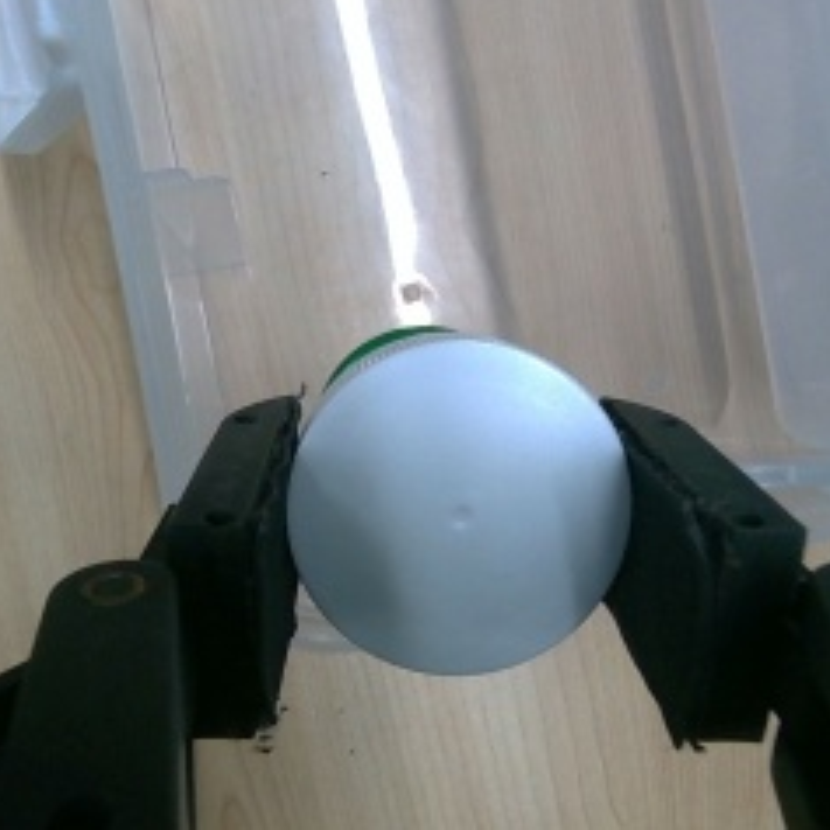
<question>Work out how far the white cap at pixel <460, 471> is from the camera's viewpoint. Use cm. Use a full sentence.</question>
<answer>Relative to the camera, the white cap at pixel <460, 471> sits at a depth of 8.3cm.</answer>
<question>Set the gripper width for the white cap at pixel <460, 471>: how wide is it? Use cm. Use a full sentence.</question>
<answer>To fit around the white cap at pixel <460, 471>, the fingers should spread 3.8cm.</answer>
